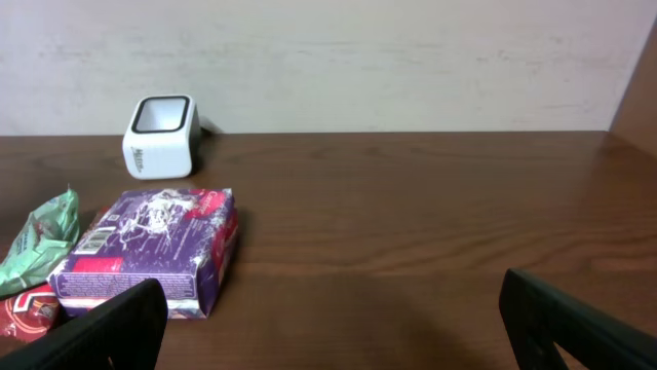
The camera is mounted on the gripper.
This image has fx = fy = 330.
Q1. Straight-line distance, gripper fingertips to the purple box at (160, 237), in millimeters? Roughly is fine. Use a full sentence.
A1. From the fingertips, the distance to the purple box at (160, 237) comes to 227 mm.

